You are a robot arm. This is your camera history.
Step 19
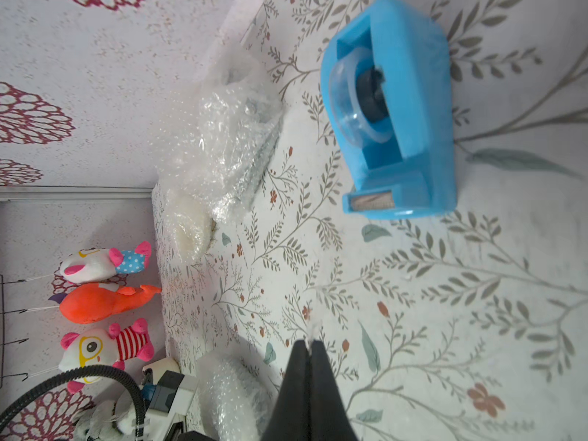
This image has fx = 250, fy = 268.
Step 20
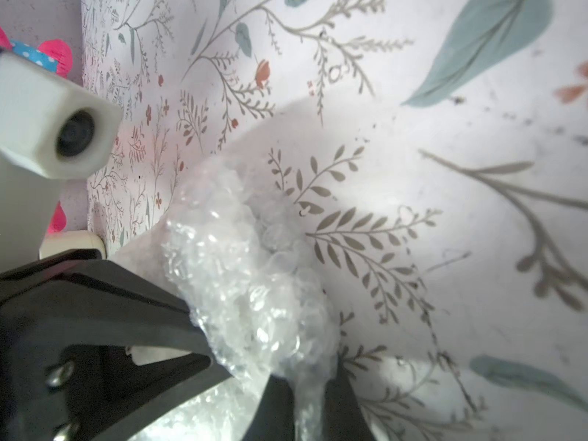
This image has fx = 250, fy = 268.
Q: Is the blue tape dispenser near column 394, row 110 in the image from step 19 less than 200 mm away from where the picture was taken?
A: Yes
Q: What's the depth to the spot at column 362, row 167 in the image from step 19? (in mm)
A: It's 140 mm away.
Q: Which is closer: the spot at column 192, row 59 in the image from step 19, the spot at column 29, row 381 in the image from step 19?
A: The closer one is the spot at column 192, row 59 in the image from step 19.
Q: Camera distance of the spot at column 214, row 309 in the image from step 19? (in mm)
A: Close to 430 mm.
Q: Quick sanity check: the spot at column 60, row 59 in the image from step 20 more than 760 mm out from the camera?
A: No
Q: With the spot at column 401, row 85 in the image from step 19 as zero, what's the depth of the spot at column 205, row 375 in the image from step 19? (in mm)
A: The spot at column 205, row 375 in the image from step 19 sits 236 mm further back.
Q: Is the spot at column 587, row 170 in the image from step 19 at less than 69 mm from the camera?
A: No
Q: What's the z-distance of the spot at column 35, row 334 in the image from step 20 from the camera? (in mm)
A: 80 mm or so.
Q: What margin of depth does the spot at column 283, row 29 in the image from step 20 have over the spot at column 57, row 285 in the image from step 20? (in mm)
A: Depth difference is 25 mm.
